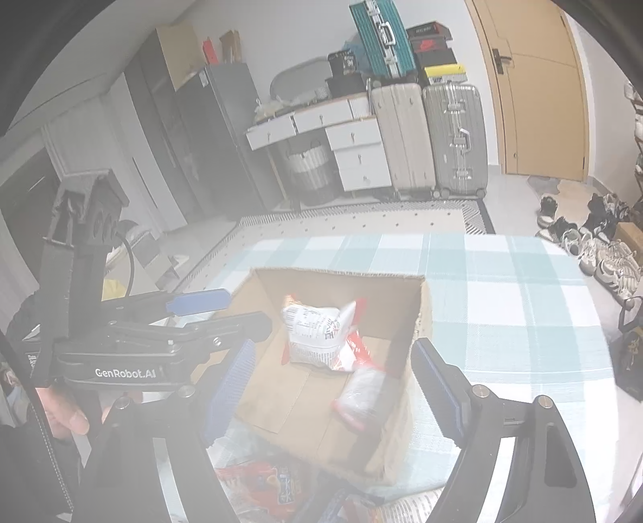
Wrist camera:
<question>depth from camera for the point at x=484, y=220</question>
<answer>about 1.1 meters</answer>
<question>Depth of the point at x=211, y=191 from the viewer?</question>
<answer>about 2.0 meters</answer>
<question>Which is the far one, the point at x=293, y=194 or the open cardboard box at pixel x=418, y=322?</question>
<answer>the point at x=293, y=194</answer>
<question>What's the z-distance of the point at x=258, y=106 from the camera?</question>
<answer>about 1.6 meters</answer>
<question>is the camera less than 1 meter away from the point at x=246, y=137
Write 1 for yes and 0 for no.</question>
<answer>0</answer>
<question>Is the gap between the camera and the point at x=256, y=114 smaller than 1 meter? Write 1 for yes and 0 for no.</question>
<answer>0</answer>
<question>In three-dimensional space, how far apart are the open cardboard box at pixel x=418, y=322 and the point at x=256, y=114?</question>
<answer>about 2.1 meters</answer>
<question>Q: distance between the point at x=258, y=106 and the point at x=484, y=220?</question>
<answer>about 1.9 meters</answer>
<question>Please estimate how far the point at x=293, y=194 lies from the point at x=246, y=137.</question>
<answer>about 0.6 meters</answer>
